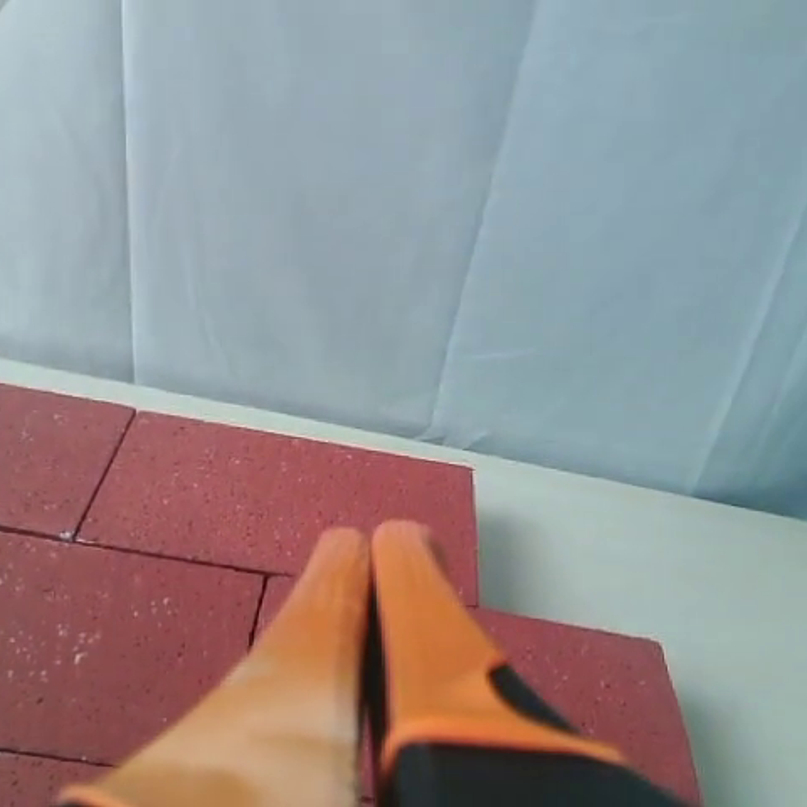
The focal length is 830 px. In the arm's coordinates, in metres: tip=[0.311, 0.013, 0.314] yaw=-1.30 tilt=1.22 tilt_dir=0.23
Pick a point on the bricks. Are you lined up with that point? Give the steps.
Bricks: pixel (12, 606)
Spot straight below the gripper: below the image
Error right in the image: about -0.150 m
Error up in the image: about 0.181 m
Image right, in the arm's axes = (cos(yaw), sin(yaw)) = (cos(-1.30), sin(-1.30)) = (0.267, -0.964)
Image up, in the arm's axes = (-sin(yaw), cos(yaw)) = (0.964, 0.267)
Move = error right * image right + error up * image up = -0.150 * (0.267, -0.964) + 0.181 * (0.964, 0.267) = (0.134, 0.193) m
Target = tip + move = (0.311, 0.013) + (0.134, 0.193) = (0.445, 0.206) m
Distance to move = sqrt(0.134^2 + 0.193^2) = 0.235 m
Lined up (within 0.02 m)? 0.235 >= 0.02, so no
